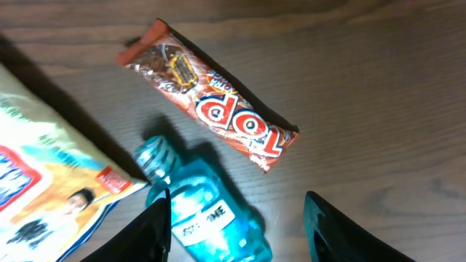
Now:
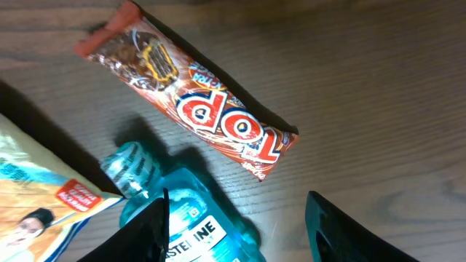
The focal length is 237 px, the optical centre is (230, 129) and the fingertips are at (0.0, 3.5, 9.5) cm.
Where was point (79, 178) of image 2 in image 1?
[113, 165]
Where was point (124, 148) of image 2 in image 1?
[151, 140]
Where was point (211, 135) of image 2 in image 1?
[224, 132]
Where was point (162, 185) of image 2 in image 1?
[181, 174]
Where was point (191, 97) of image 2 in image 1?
[208, 99]
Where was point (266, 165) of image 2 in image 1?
[270, 158]
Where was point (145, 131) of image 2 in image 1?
[168, 128]
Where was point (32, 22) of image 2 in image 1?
[81, 37]
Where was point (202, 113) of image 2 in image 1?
[216, 112]
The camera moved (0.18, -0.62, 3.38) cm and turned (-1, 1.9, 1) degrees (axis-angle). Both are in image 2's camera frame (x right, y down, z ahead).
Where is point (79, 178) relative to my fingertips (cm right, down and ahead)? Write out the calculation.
Same point in image 1: (113, 165)
Lens distortion: small
With the camera's turn undone = (113, 165) rotated by (1, -1.9, -1) degrees = (104, 163)
Parallax in x = 104 - 79 = 25 px
Pixels from centre = 104 - 230 = -126 px
Depth = (focal length * move right - pixels from centre * move ahead) / parallax = (237 * 0.18 - (-126) * 3.38) / 25 = (42.66 - (-425.88)) / 25 = 468.54 / 25 = 18.7 cm
Right of the camera ≈ -12.1 cm
Down from the camera ≈ 3.9 cm
From the fingertips = (right, down, depth) - fingertips = (-12.1, 3.9, 18.7) - (0.0, 3.5, 9.5) = (-12.1, 0.4, 9.2) cm
Between the fingers? no
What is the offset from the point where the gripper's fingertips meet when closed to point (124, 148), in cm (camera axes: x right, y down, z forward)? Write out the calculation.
Same point in image 1: (151, 140)
Lens distortion: small, but the point shifts too little to triangulate reliably
Depth ≈ 17.5 cm
Right of the camera = (x - centre x) * depth / focal length = (124 - 230) * 17.5 / 237 = -7.8 cm
Down from the camera = (y - centre y) * depth / focal length = (148 - 129) * 17.5 / 237 = 1.4 cm
From the fingertips = (right, down, depth) - fingertips = (-7.8, 1.4, 17.5) - (0.0, 3.5, 9.5) = (-7.8, -2.1, 8.0) cm
Between the fingers? no
